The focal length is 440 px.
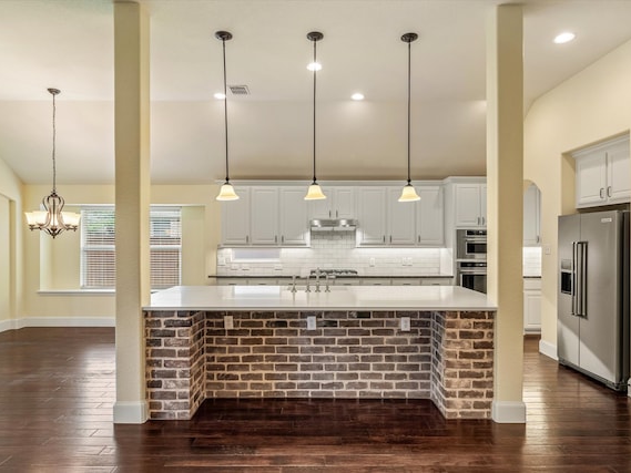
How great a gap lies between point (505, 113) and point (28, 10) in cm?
374

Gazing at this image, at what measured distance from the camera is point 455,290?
4.22 m

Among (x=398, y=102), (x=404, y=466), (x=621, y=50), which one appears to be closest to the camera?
(x=404, y=466)

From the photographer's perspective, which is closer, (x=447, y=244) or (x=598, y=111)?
(x=598, y=111)

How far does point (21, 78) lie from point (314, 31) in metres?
3.36

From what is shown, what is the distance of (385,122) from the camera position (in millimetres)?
5989

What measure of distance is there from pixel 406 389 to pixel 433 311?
0.76 m

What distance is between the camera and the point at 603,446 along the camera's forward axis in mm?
2924

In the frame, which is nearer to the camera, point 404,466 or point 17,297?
point 404,466

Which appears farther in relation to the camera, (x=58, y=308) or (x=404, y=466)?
(x=58, y=308)

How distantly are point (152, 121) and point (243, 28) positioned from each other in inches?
110

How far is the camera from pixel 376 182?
6.80 metres

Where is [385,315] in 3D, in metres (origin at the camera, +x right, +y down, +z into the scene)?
(0.61, 0.69, 3.81)

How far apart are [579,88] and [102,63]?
4.95 m

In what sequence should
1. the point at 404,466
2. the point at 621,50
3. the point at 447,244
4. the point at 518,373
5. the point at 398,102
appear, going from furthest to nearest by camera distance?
the point at 447,244, the point at 398,102, the point at 621,50, the point at 518,373, the point at 404,466

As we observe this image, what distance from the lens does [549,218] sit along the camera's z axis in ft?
16.9

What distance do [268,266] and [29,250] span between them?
3939mm

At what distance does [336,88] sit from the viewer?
5.06 meters

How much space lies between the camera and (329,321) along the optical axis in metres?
3.82

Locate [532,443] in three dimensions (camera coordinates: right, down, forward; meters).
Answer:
(1.48, 1.41, 2.97)

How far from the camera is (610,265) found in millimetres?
4101

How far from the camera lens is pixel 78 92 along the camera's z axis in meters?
5.18

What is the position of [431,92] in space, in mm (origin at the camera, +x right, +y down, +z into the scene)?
(1391, -1722, 5213)
